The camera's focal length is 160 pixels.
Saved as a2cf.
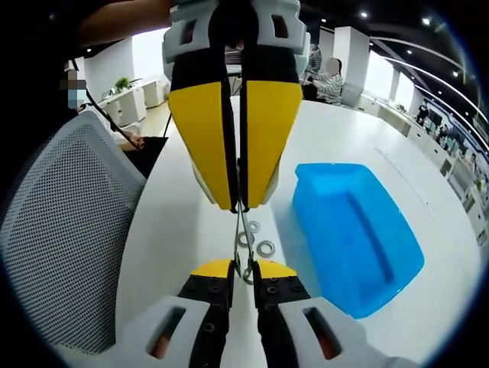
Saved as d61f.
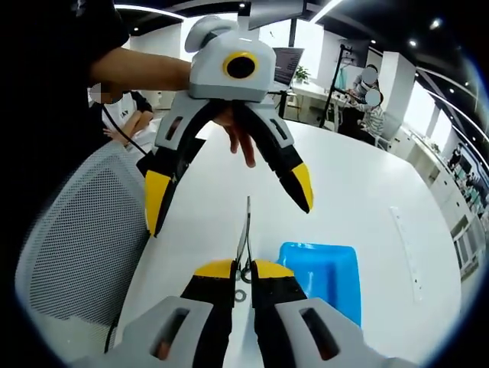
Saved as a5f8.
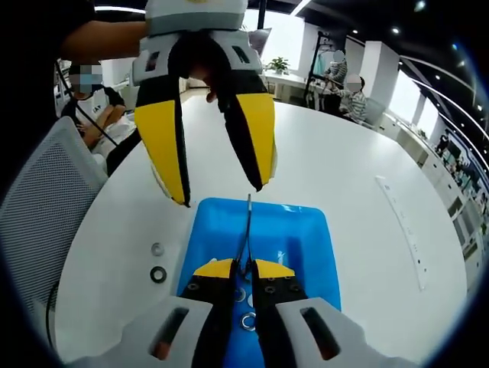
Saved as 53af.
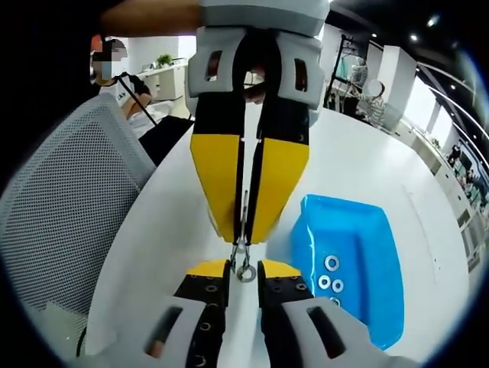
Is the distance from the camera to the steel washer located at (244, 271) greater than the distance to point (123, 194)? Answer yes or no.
No.
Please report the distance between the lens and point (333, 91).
1.562 meters.
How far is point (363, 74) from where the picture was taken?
1.146 meters.
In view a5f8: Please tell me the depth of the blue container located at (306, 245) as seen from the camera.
0.160 meters.
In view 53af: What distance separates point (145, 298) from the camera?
0.108 meters.
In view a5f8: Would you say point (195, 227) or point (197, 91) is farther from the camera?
Point (197, 91).
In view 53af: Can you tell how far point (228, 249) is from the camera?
0.162 meters.
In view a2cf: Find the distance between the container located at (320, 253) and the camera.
0.130 meters.
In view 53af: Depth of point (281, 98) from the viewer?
0.066 meters.
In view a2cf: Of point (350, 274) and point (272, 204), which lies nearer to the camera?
Point (350, 274).
